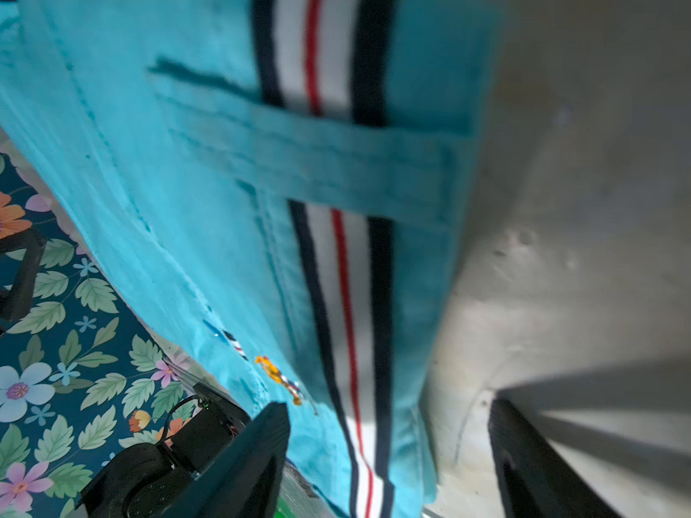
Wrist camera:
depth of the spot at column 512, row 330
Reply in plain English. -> The depth of the spot at column 512, row 330 is 67 millimetres.
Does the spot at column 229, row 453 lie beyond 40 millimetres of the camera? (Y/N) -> Y
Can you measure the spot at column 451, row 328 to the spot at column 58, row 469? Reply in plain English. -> The distance separating the spot at column 451, row 328 and the spot at column 58, row 469 is roughly 813 millimetres.
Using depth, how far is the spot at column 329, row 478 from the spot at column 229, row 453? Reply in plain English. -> The distance of the spot at column 329, row 478 from the spot at column 229, row 453 is about 103 millimetres.
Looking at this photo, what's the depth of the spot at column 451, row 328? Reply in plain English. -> The spot at column 451, row 328 is at a depth of 79 millimetres.
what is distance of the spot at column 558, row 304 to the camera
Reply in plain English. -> Looking through the camera, the spot at column 558, row 304 is about 57 millimetres away.
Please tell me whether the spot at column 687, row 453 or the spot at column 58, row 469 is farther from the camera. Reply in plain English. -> From the camera's viewpoint, the farther of the spot at column 687, row 453 and the spot at column 58, row 469 is the spot at column 58, row 469.
